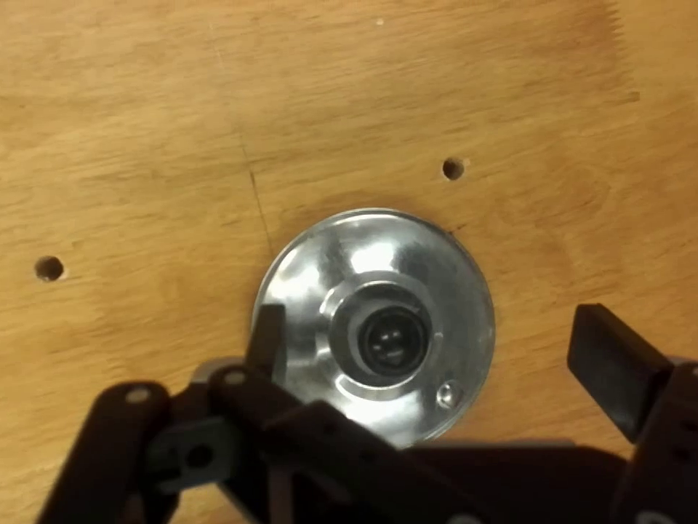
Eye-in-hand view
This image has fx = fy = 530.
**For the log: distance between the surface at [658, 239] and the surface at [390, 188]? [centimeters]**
12.1 cm

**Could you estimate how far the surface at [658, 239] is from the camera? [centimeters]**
23.6 cm

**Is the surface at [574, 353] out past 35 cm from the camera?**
no

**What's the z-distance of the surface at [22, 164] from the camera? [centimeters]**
19.4 cm

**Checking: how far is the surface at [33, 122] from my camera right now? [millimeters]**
194 mm

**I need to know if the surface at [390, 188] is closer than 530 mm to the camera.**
yes

